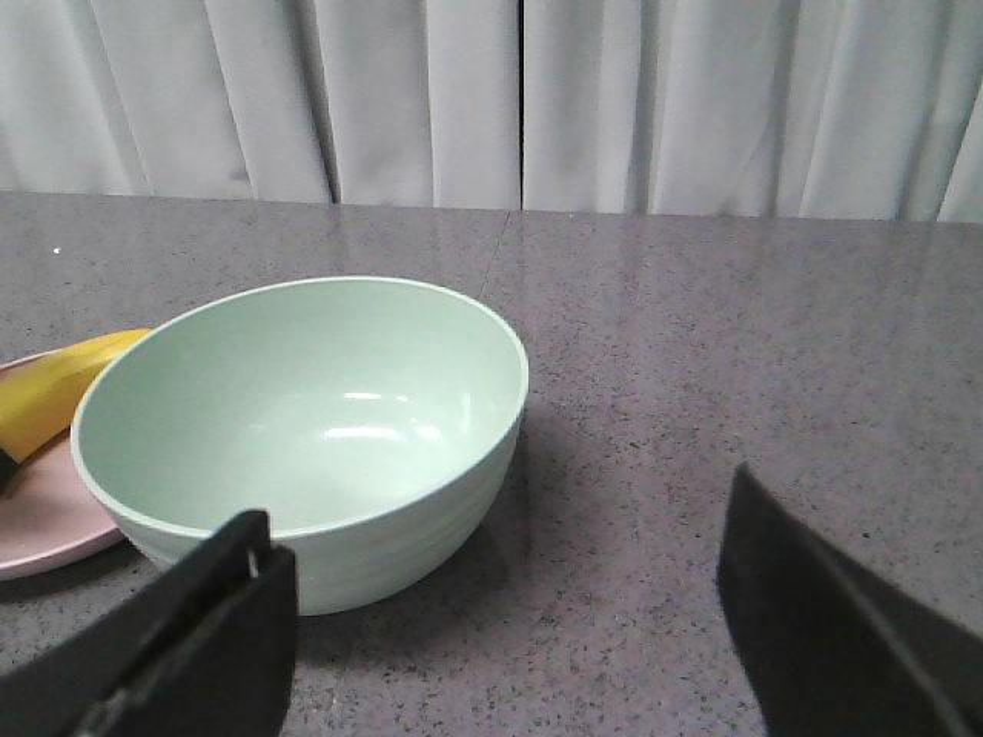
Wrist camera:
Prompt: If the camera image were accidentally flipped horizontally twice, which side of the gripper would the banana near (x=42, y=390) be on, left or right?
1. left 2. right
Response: 1

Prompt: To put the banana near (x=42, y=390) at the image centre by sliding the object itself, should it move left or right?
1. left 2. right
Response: 2

